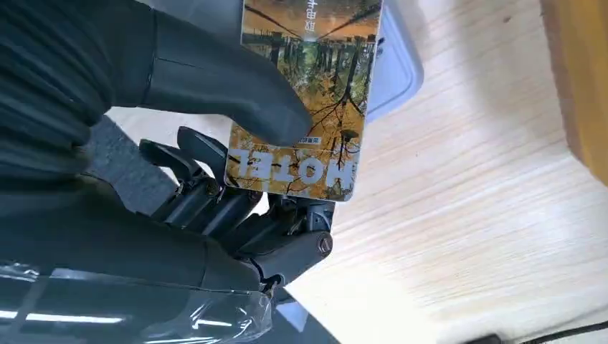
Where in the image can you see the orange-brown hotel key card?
(305,100)

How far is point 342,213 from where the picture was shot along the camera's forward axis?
24.2 centimetres

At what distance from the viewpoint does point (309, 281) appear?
292 millimetres

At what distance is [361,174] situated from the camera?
0.218 metres
